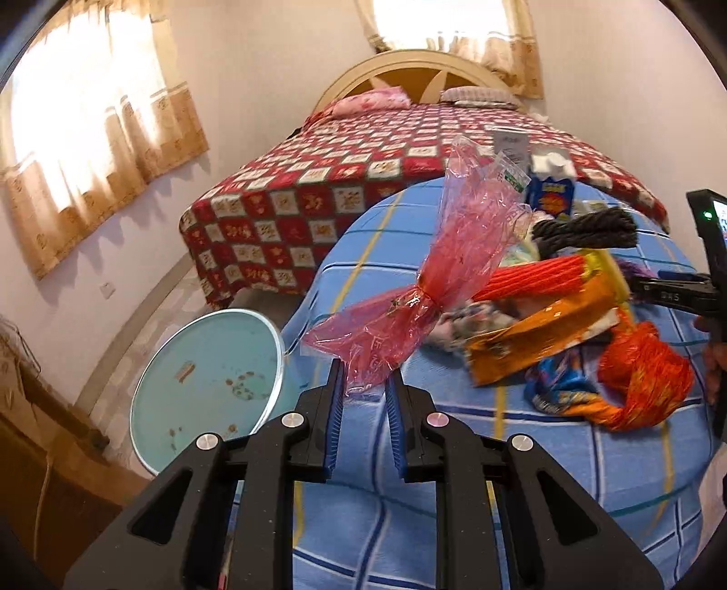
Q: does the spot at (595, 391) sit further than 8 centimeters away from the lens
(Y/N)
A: Y
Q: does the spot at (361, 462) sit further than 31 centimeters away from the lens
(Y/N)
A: N
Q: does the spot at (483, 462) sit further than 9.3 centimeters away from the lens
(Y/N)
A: N
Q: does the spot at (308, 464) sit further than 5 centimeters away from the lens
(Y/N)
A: Y
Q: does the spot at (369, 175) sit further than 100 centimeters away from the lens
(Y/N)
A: N
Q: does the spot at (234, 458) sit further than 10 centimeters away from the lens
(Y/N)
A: N
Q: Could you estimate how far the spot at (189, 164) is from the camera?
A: Maybe 161.3 centimeters.
